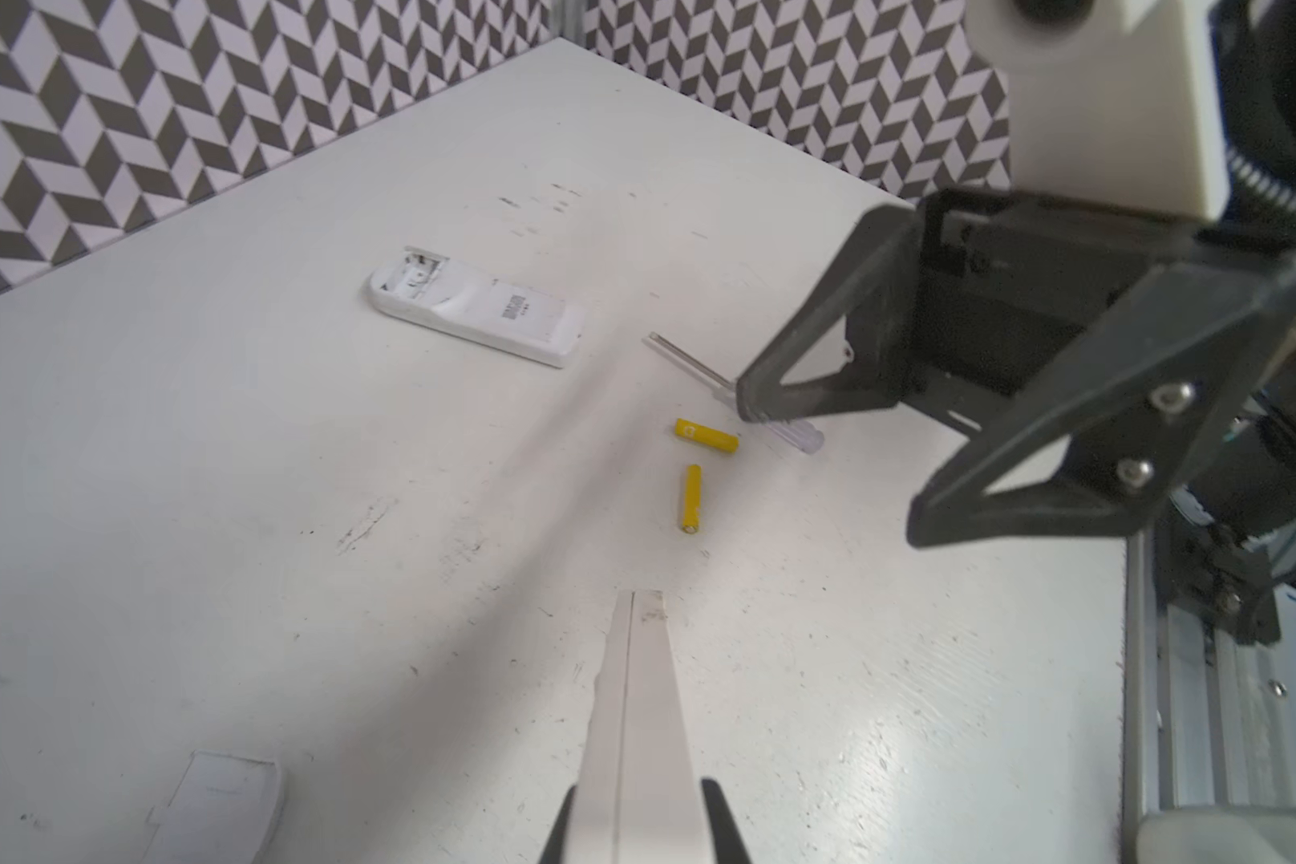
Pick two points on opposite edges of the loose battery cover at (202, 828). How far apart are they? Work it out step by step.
Physical span ~ 4.9 cm
Edge pixels: (149, 816), (266, 844)
Apparent span = sqrt((266 - 149)**2 + (844 - 816)**2) = 120 px
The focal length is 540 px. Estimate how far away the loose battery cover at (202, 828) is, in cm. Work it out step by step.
Distance from the camera = focal length * physical span / apparent span = 540 * 4.9 / 120 = 22.1 cm
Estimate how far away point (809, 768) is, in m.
0.27
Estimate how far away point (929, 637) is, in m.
0.31
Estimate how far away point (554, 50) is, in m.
0.64
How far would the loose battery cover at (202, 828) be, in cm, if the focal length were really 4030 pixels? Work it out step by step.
Distance from the camera = focal length * physical span / apparent span = 4030 * 4.9 / 120 = 164.6 cm
